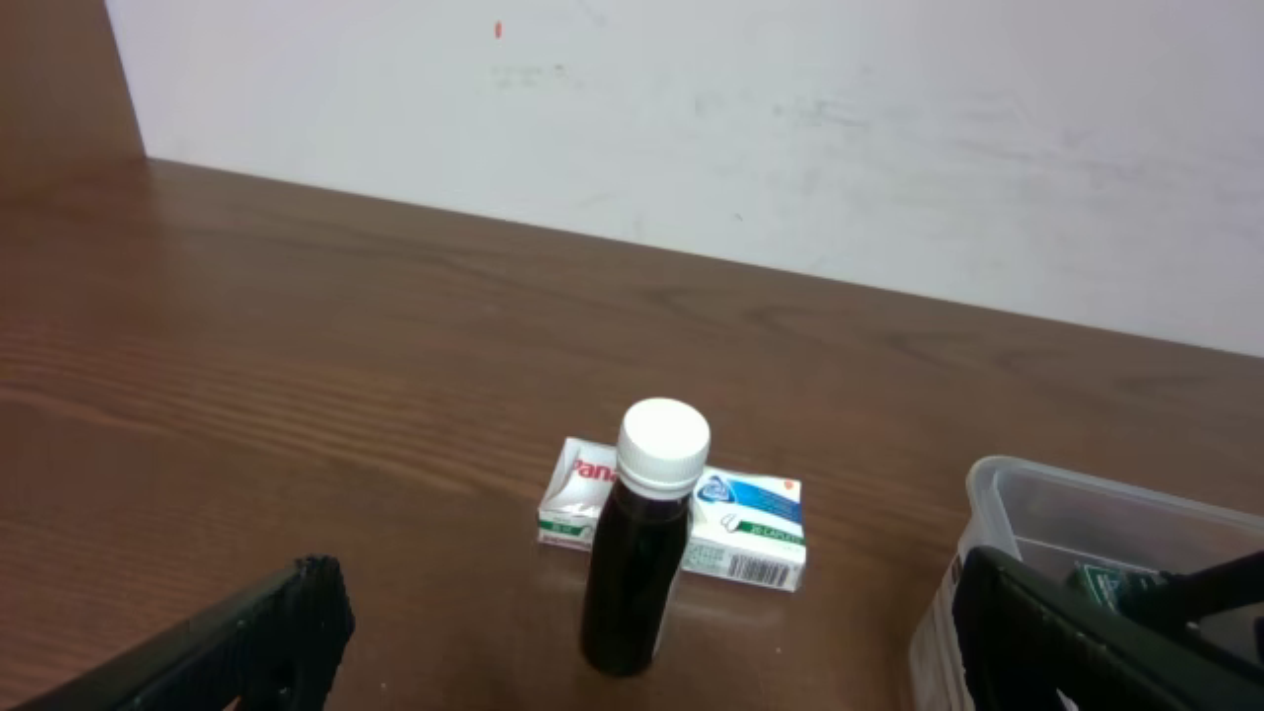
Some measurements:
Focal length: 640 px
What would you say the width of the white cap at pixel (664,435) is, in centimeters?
That'd be about 2.8 cm.

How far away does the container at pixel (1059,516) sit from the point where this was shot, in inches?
9.7 in.

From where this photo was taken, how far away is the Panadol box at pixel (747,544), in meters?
Around 0.281 m.

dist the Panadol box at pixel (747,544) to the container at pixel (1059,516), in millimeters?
Looks like 122 mm.

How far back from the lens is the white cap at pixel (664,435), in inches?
It's 8.2 in away.

